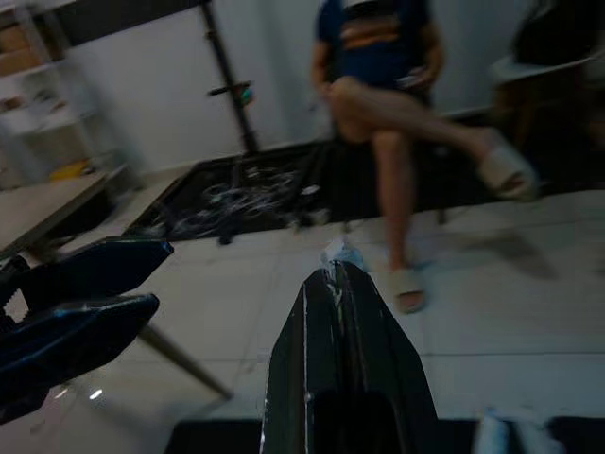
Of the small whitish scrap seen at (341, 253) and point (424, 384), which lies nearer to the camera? point (424, 384)
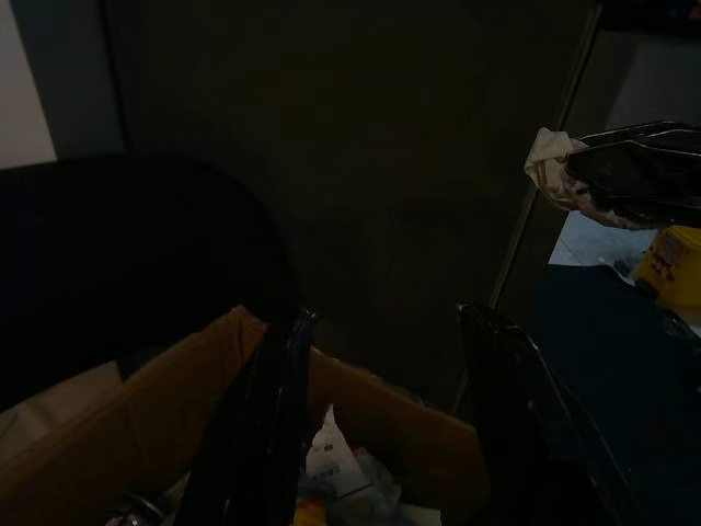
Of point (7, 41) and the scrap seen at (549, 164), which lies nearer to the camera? the scrap seen at (549, 164)
